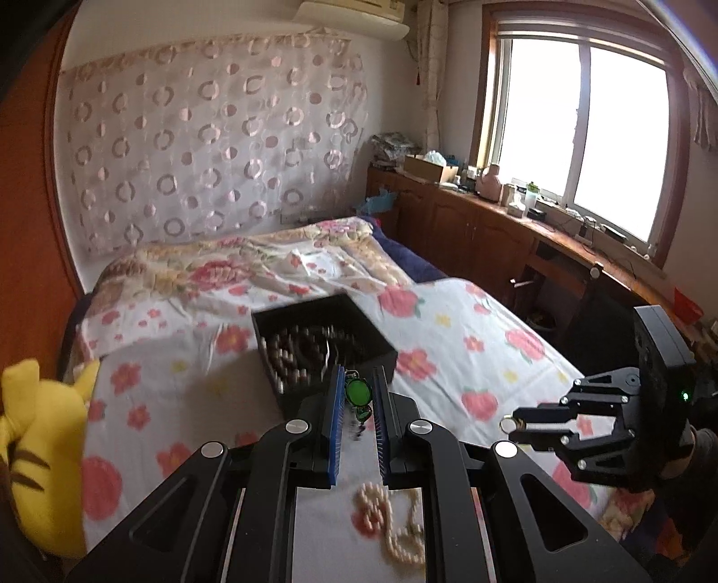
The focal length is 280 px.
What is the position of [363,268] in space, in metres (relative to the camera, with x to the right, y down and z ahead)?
(0.020, -0.147, 1.095)

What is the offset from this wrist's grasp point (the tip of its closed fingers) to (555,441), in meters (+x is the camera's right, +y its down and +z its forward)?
(0.153, 0.071, 0.023)

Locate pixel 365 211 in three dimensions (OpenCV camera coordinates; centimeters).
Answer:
(4.8, -65.5, 185.2)

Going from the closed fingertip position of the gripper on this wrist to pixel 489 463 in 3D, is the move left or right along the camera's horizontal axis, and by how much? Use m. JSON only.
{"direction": "right", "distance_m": 0.037}

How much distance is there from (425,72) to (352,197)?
126.0 centimetres

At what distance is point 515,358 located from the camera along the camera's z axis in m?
0.363

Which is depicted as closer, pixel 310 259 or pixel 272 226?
pixel 310 259

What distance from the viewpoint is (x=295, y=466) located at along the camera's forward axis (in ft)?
0.226

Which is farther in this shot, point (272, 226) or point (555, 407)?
point (272, 226)

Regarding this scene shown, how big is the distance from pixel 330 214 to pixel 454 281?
184.3cm

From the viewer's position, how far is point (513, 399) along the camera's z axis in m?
0.299

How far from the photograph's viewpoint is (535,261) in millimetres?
1171

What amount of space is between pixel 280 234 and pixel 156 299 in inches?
27.62

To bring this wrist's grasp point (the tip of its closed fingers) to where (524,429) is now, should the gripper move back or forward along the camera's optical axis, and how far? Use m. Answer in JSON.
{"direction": "forward", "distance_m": 0.047}

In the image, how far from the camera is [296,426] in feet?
0.261

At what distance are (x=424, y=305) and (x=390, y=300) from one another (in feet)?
0.195

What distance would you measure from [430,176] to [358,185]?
71.4 cm

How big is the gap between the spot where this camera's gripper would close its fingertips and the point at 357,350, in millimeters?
200

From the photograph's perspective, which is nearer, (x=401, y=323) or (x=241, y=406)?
(x=241, y=406)

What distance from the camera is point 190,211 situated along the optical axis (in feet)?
5.282

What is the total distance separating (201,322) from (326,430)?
2.692ft

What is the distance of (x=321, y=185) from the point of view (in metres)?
2.010

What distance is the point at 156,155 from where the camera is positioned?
1.251 meters

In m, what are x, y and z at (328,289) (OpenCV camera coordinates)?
(-0.103, -0.057, 0.948)

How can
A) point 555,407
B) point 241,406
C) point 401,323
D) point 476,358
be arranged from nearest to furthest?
1. point 555,407
2. point 241,406
3. point 476,358
4. point 401,323

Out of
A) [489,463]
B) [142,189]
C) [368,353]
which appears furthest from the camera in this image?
[142,189]

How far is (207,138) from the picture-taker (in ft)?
4.574
